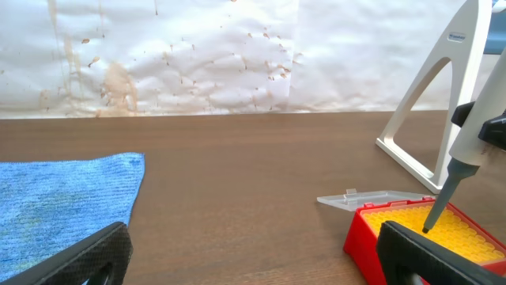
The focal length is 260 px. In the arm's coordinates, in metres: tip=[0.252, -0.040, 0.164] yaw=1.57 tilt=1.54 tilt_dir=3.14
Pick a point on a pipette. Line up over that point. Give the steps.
Pipette: at (468, 131)
Spot straight below the gripper: below the picture
Gap right in the picture ≈ 0.173 m
Gap up in the picture ≈ 0.132 m
Picture right, in the arm's axes = (cos(yaw), sin(yaw)) = (cos(1.57), sin(1.57)) = (0.001, 1.000)
Picture up, in the arm's axes = (-sin(yaw), cos(yaw)) = (-1.000, 0.001)
Move = gap right · picture right + gap up · picture up = 0.173 · (0.001, 1.000) + 0.132 · (-1.000, 0.001) = (-0.132, 0.173) m
New position = tip + move = (0.252, -0.040) + (-0.132, 0.173) = (0.120, 0.133) m
Distance to move = √((-0.132)² + 0.173²) = 0.218 m
Already lined up (within 0.02 m)? 0.218 ≥ 0.02, so no
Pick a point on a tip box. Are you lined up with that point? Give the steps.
Tip box: at (443, 231)
Spot straight below the gripper: below the picture
Gap right in the picture ≈ 0.203 m
Gap up in the picture ≈ 0.133 m
Picture right, in the arm's axes = (cos(yaw), sin(yaw)) = (cos(1.57), sin(1.57)) = (0.001, 1.000)
Picture up, in the arm's axes = (-sin(yaw), cos(yaw)) = (-1.000, 0.001)
Move = gap right · picture right + gap up · picture up = 0.203 · (0.001, 1.000) + 0.133 · (-1.000, 0.001) = (-0.133, 0.203) m
New position = tip + move = (0.252, -0.040) + (-0.133, 0.203) = (0.119, 0.163) m
Distance to move = √((-0.133)² + 0.203²) = 0.243 m
Lined up (within 0.02 m)? 0.243 ≥ 0.02, so no
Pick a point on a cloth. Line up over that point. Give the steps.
Cloth: at (63, 198)
Spot straight below the gripper: below the picture
Gap right in the picture ≈ -0.244 m
Gap up in the picture ≈ 0.178 m
Picture right, in the arm's axes = (cos(yaw), sin(yaw)) = (cos(1.57), sin(1.57)) = (0.001, 1.000)
Picture up, in the arm's axes = (-sin(yaw), cos(yaw)) = (-1.000, 0.001)
Move = gap right · picture right + gap up · picture up = -0.244 · (0.001, 1.000) + 0.178 · (-1.000, 0.001) = (-0.178, -0.244) m
New position = tip + move = (0.252, -0.040) + (-0.178, -0.244) = (0.074, -0.284) m
Distance to move = √((-0.178)² + (-0.244)²) = 0.302 m
Already lined up (within 0.02 m)? 0.302 ≥ 0.02, so no
